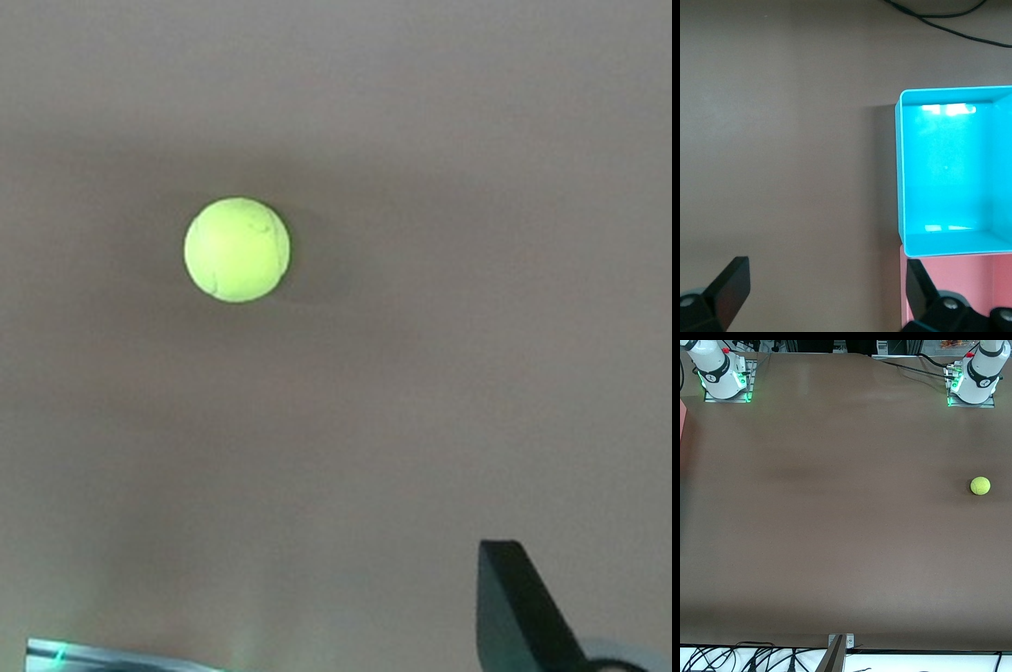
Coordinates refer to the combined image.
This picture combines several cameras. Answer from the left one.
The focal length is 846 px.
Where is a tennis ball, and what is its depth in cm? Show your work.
Location: (238, 247)
Edge pixels: (183, 250), (290, 250)
Apparent size = 290 − 183 = 107 px
True size ≈ 6.8 cm
Depth = focal length × true size / apparent size = 846 × 6.8 / 107 = 53.8 cm
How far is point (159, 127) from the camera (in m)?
0.543
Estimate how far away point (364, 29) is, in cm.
52.3
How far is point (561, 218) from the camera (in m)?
0.558
